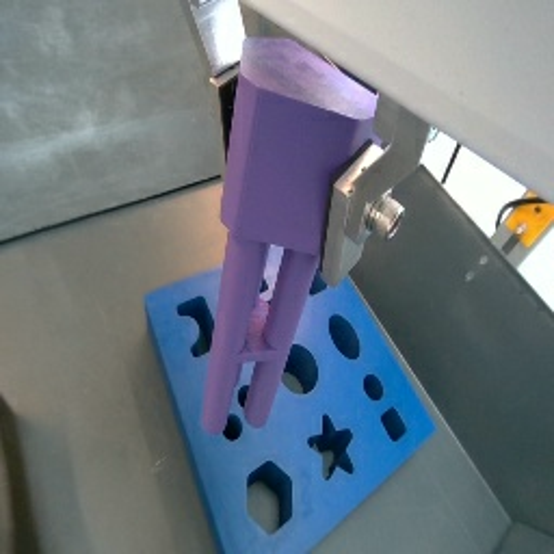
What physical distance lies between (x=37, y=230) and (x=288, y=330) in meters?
0.39

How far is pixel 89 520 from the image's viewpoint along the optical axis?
11.47 inches

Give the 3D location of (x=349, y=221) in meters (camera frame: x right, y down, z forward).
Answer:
(0.028, -0.015, 0.120)

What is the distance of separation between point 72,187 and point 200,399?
0.28 m

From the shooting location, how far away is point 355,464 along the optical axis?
0.31 meters

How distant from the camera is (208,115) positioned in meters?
0.52

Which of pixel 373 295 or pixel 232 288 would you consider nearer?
pixel 232 288

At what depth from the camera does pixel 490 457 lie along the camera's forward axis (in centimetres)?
38.1

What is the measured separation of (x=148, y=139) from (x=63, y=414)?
0.29m

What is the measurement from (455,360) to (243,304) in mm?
342

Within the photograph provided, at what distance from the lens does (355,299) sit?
16.10 inches

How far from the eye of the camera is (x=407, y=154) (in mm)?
100

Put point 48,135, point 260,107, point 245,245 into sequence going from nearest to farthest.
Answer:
point 260,107 → point 245,245 → point 48,135

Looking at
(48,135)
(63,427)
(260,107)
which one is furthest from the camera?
(48,135)

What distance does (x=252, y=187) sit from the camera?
0.13 meters

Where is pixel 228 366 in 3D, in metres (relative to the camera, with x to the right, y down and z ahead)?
(-0.022, 0.034, 0.172)

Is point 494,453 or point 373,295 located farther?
point 373,295

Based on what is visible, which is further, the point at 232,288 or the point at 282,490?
the point at 282,490

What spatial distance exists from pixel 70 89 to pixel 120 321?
0.762ft

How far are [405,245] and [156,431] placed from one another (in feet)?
1.10

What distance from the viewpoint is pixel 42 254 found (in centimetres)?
40.2

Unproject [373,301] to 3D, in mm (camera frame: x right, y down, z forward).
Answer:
(144, 26, 475)

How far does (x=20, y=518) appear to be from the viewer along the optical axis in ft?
0.83
